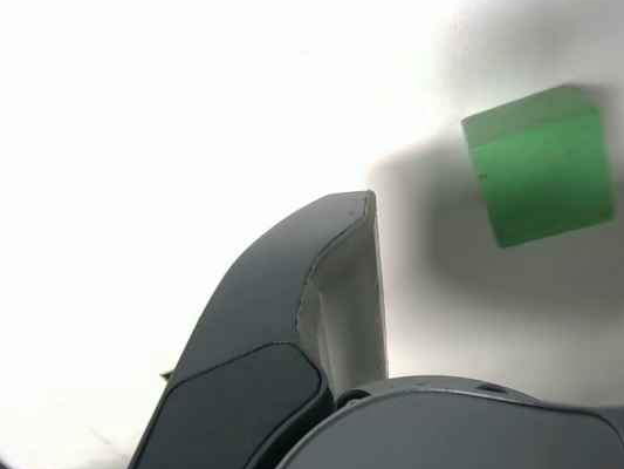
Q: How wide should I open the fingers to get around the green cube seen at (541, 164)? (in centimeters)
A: 4.0 cm.
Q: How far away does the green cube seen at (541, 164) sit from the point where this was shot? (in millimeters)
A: 146 mm.
